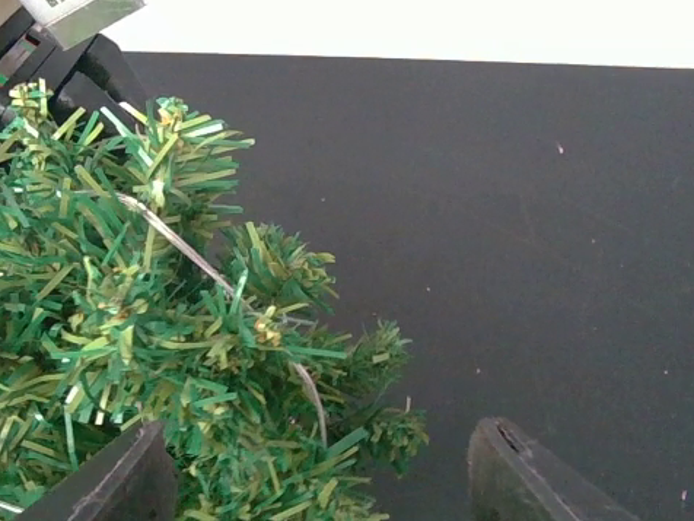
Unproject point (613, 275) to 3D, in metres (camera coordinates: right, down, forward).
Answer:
(0.206, 0.011, 0.456)

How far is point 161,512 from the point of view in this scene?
0.292ft

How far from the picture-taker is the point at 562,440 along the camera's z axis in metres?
0.377

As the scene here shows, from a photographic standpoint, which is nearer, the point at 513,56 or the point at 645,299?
the point at 645,299

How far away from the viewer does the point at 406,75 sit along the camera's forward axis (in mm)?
636

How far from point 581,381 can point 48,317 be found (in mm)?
352

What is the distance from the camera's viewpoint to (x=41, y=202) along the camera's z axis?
155 mm

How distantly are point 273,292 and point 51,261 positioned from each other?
0.068 meters

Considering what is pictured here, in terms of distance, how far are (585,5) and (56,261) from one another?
0.592 meters

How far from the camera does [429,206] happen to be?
51.1 centimetres

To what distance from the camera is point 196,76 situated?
660 millimetres

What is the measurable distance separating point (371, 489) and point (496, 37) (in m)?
0.487

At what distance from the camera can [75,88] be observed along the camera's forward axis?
0.661 ft

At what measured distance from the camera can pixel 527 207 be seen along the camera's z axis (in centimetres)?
50.4

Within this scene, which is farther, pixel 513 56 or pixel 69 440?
pixel 513 56

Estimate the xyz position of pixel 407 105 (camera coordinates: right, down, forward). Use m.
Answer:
(0.063, -0.162, 0.602)

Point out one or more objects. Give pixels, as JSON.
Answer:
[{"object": "wire", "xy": [178, 242]}]

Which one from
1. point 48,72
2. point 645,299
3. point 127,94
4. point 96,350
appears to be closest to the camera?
point 96,350
